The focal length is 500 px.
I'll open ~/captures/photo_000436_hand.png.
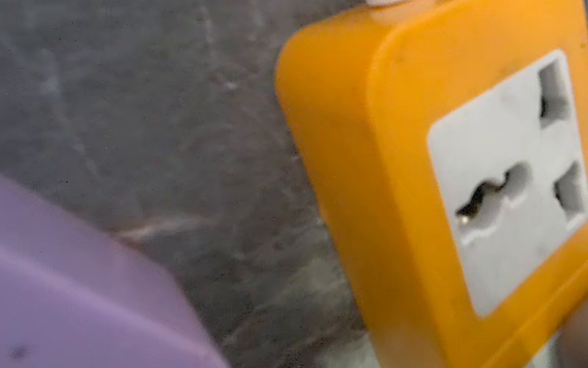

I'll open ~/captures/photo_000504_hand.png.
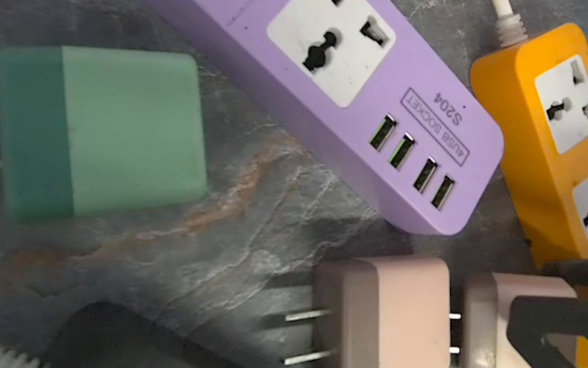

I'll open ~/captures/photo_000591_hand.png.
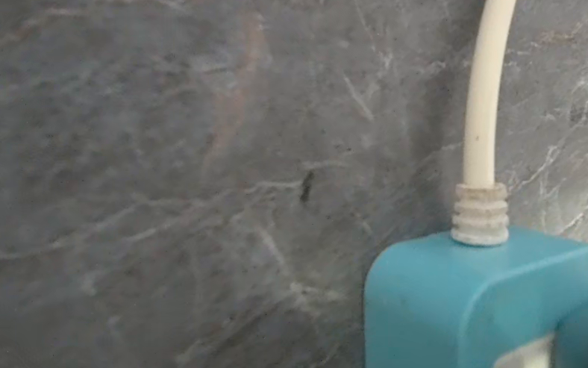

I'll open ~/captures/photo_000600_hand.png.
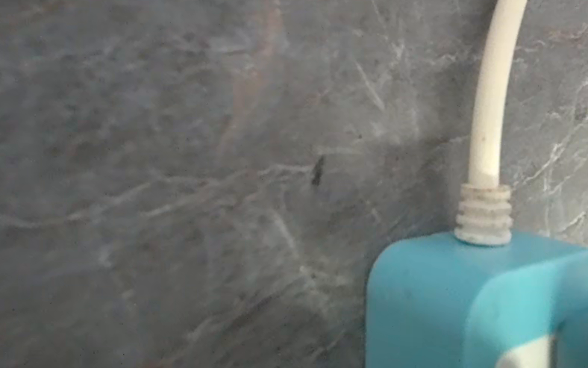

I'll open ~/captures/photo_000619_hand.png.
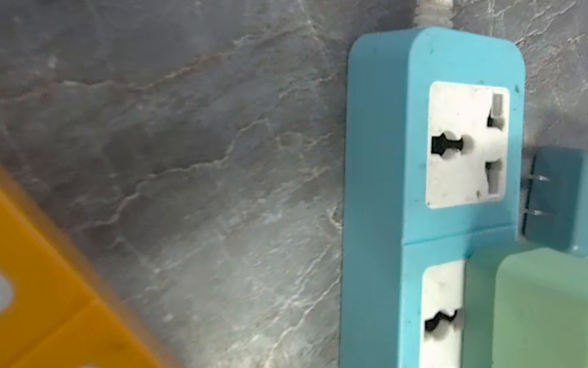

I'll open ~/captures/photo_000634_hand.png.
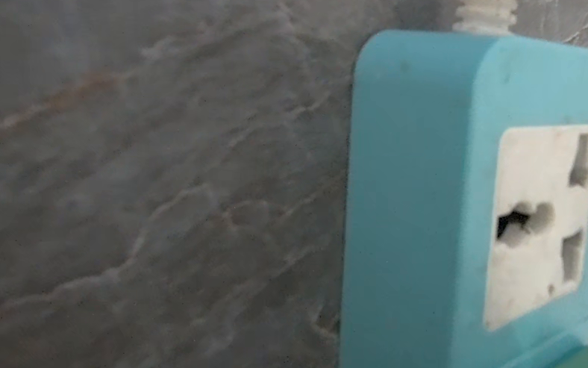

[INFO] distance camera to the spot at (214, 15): 8.3 centimeters
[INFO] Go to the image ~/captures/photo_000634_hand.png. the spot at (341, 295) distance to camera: 10.6 centimeters
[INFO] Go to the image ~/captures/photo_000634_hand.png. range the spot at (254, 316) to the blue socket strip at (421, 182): 3.9 centimeters
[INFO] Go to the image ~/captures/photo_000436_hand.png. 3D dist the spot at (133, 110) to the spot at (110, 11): 1.4 centimeters
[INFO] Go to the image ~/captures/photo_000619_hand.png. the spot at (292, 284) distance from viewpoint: 15.8 centimeters
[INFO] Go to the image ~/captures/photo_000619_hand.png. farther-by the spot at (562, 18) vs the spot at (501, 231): 4.6 centimeters
